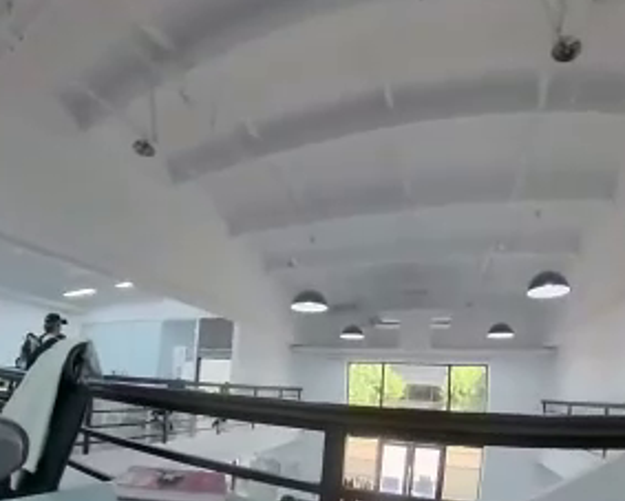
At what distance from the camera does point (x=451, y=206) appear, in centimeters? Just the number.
486.8
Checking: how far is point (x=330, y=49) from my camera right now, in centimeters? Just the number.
294.8
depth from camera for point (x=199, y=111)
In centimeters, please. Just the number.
353.6
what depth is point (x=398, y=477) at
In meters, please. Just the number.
7.010
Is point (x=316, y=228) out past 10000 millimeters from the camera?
nope
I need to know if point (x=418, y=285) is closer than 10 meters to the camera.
yep
